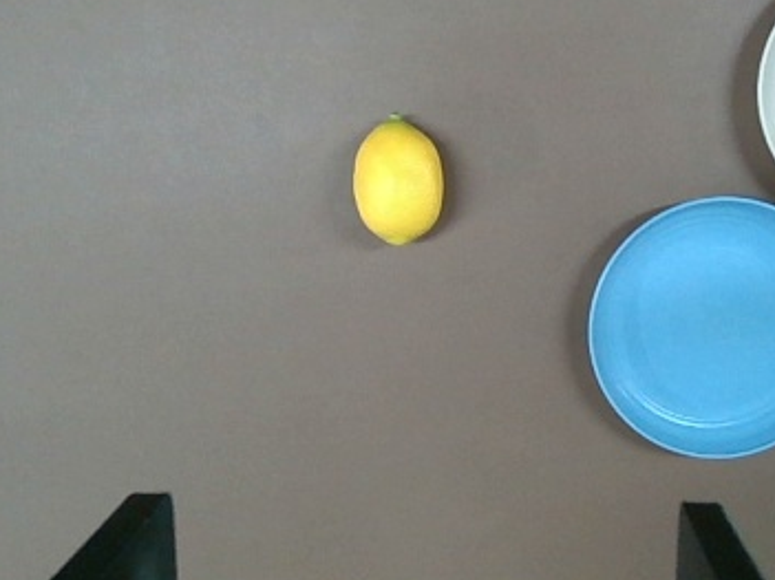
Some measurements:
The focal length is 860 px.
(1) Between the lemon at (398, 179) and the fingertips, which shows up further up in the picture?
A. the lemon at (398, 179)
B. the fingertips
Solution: A
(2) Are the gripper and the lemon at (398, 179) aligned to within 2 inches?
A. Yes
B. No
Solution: B
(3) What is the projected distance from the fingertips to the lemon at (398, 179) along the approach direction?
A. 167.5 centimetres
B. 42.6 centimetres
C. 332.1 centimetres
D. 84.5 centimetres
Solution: B
